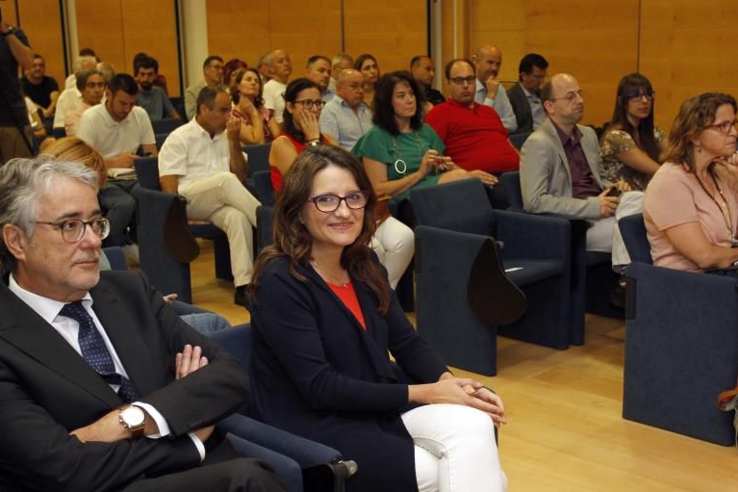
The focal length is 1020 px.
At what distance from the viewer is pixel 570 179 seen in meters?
5.28

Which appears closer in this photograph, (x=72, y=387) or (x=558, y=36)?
(x=72, y=387)

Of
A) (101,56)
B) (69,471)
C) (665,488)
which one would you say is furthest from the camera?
(101,56)

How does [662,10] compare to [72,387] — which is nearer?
[72,387]

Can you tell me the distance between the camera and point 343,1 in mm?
11332

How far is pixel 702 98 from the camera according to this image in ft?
13.4

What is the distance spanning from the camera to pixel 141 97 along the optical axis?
31.6 ft

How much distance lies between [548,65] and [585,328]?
466 cm

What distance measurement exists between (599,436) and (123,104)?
4364 mm

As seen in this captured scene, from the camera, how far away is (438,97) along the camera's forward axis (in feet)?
29.3

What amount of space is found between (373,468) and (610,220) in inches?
119

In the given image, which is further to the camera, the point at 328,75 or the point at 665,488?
the point at 328,75

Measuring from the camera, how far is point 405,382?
9.51ft

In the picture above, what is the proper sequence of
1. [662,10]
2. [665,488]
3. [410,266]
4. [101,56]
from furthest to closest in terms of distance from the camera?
[101,56] > [662,10] > [410,266] > [665,488]

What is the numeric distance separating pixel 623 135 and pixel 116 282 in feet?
11.7

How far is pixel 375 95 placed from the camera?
5783mm

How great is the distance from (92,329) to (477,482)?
3.22 ft

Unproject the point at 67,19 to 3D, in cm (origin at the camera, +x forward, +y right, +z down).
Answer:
(1492, -434, -326)

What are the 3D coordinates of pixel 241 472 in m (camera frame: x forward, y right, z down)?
(2.05, -0.26, 0.46)

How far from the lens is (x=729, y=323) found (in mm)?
3802

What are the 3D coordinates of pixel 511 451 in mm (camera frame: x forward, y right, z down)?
(3851, 544, 783)

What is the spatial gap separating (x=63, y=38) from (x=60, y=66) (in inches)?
16.0

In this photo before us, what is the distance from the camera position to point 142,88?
32.0ft
